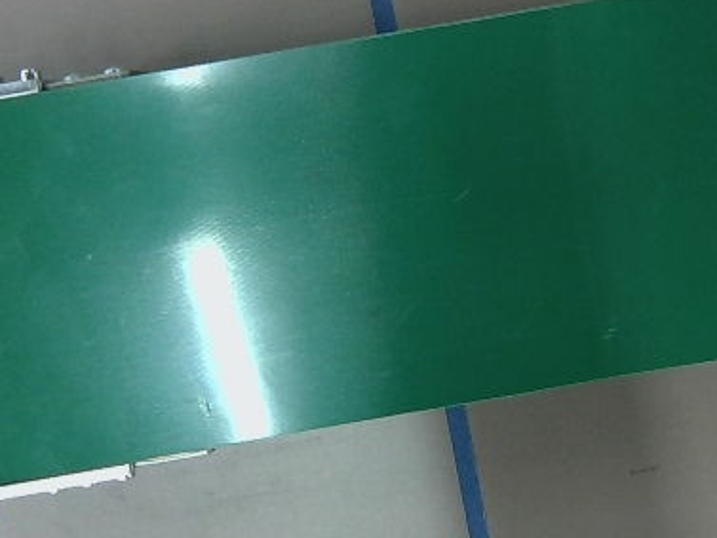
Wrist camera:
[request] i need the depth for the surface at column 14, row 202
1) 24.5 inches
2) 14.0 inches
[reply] 2
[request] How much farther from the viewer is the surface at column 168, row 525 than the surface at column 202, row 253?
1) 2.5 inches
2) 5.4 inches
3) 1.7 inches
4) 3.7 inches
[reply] 4
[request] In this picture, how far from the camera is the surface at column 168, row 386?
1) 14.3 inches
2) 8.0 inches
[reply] 1
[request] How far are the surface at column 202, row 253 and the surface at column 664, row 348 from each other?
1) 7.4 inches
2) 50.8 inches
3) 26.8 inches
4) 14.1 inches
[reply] 1
